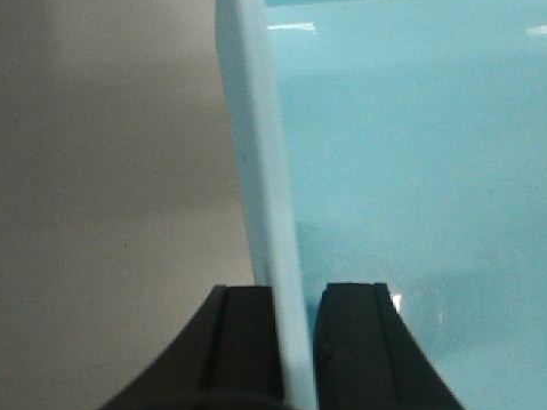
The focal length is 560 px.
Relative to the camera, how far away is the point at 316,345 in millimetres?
87

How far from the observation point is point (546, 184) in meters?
0.191

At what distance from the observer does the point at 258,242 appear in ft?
0.410

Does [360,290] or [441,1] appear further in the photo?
[441,1]

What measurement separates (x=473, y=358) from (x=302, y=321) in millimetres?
114

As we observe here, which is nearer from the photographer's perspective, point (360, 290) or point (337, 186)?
point (360, 290)

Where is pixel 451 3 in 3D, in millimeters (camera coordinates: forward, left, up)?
(192, -62, 70)

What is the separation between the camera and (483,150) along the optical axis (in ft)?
0.620

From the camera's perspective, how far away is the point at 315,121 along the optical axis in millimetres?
188

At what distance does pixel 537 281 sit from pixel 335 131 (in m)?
0.081

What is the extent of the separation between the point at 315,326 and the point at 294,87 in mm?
113

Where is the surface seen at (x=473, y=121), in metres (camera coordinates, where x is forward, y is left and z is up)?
(0.191, -0.068, 0.028)

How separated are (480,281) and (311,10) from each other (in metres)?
0.104

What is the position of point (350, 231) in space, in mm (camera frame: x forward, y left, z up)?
(178, -24, -8)

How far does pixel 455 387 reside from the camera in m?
0.177

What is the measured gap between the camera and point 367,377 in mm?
78

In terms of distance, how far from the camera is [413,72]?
7.50 inches

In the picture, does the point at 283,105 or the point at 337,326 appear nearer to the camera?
the point at 337,326

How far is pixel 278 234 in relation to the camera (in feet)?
0.288

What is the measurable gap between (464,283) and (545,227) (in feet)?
0.119
